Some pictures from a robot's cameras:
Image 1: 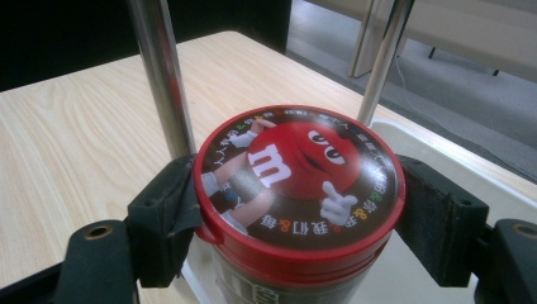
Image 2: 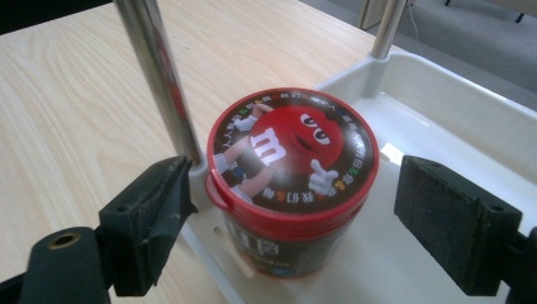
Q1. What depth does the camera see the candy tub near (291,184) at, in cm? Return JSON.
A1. {"estimate_cm": 7.9}

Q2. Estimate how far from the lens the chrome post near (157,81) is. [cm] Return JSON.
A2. {"estimate_cm": 10.0}

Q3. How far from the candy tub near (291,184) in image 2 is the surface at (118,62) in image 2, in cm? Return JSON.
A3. {"estimate_cm": 33.3}

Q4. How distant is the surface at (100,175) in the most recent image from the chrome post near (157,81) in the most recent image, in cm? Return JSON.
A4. {"estimate_cm": 17.2}

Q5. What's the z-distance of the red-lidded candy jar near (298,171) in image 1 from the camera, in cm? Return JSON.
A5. {"estimate_cm": 7.8}

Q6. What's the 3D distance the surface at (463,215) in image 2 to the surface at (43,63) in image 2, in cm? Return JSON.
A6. {"estimate_cm": 42.3}

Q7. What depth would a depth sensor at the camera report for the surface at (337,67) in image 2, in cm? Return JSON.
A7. {"estimate_cm": 32.7}

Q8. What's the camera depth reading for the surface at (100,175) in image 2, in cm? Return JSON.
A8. {"estimate_cm": 23.1}

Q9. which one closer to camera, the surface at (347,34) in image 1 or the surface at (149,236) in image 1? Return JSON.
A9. {"estimate": "surface at (149,236) in image 1"}

